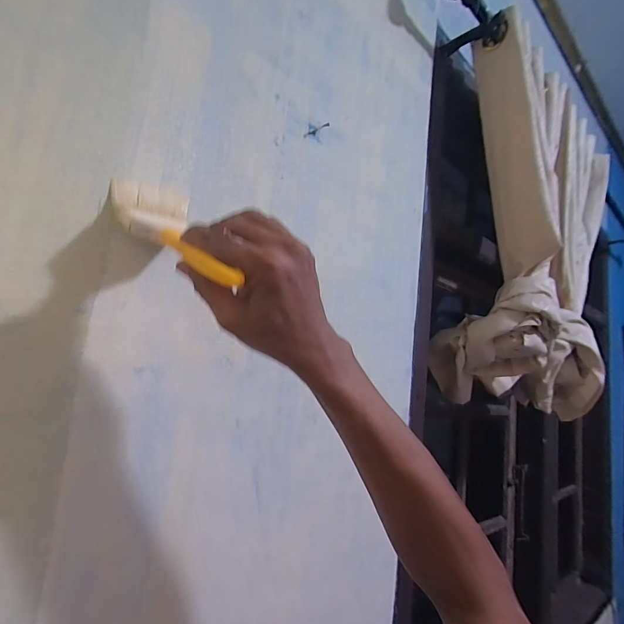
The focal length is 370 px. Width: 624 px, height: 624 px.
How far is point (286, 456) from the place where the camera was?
450 mm

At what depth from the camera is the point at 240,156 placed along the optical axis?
436mm

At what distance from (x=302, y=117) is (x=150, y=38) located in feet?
0.615

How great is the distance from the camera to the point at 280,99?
0.475 m

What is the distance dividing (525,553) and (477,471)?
0.818ft

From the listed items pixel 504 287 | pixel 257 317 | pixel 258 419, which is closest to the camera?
pixel 257 317

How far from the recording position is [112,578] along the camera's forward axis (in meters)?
0.331

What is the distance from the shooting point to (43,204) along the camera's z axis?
316mm

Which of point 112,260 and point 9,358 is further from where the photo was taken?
point 112,260

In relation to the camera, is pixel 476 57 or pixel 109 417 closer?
pixel 109 417

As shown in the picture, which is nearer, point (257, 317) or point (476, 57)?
point (257, 317)

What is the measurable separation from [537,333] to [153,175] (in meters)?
0.601

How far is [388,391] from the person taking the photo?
571 millimetres

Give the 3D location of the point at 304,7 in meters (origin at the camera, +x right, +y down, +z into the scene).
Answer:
(-0.010, -0.407, 0.506)

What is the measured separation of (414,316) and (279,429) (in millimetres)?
307

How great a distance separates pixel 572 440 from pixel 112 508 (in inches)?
52.40

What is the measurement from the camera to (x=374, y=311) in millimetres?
567

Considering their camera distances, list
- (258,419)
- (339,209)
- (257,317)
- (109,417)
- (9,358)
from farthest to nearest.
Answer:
(339,209) → (258,419) → (109,417) → (9,358) → (257,317)

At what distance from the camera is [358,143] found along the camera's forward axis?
0.554m

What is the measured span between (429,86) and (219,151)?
480 millimetres

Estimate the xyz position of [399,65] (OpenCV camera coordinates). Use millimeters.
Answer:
(150, -418, 633)

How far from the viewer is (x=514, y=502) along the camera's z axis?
924 millimetres

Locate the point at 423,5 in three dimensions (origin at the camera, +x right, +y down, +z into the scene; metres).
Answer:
(0.209, -0.568, 0.691)
